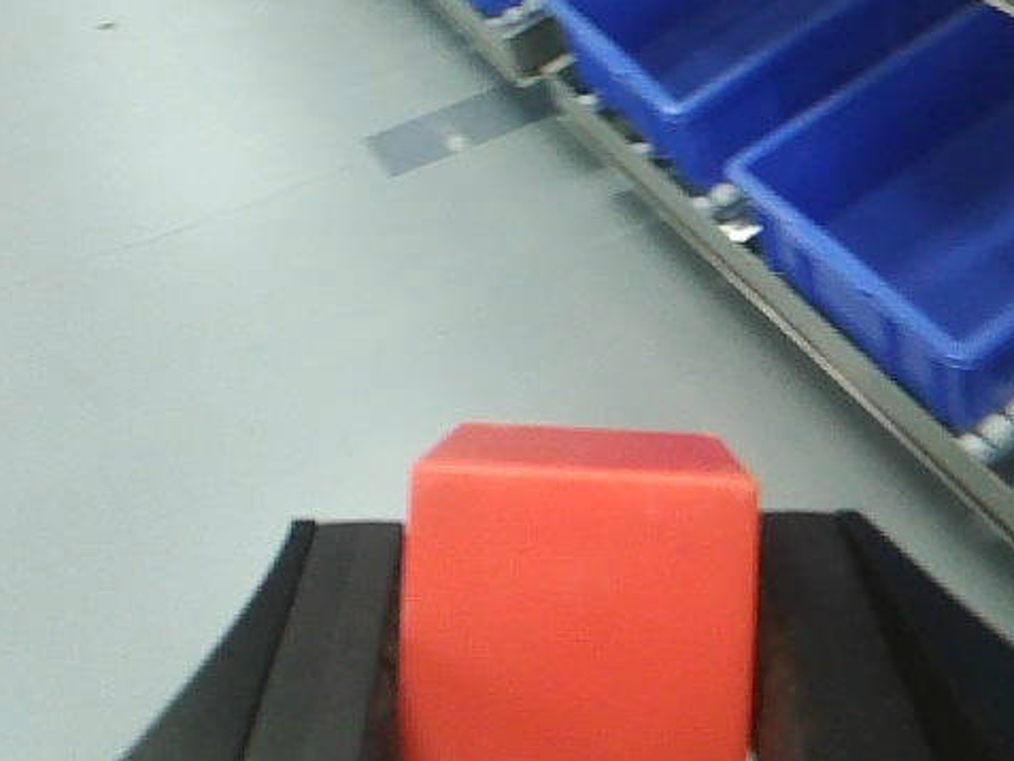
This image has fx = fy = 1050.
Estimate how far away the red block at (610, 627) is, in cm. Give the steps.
Actual size: about 3.5 cm
Opposite edges: (403, 616), (753, 636)
Apparent size = sqrt((753 - 403)^2 + (636 - 616)^2) = 351 px
Depth = focal length * actual size / apparent size = 1050 * 3.5 / 351 = 10.5 cm
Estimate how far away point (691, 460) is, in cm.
11.1
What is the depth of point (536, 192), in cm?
171.8
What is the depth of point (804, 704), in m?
0.090
